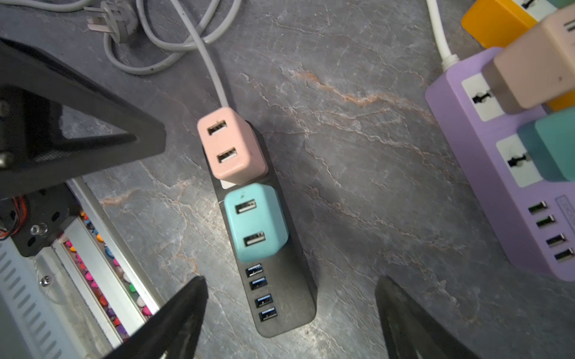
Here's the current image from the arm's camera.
For the purple power strip near (474,136) to get to the teal plug near (256,220), it must be dragged across the image to the left.
Vertical direction in the photo, the purple power strip near (474,136) to the teal plug near (256,220): down.
